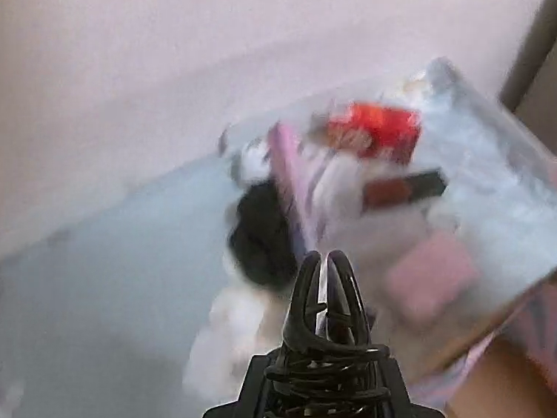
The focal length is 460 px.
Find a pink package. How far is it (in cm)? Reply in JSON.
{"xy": [437, 272], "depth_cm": 38.7}
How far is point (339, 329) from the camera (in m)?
0.113
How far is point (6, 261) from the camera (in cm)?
34.7
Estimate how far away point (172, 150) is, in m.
0.365
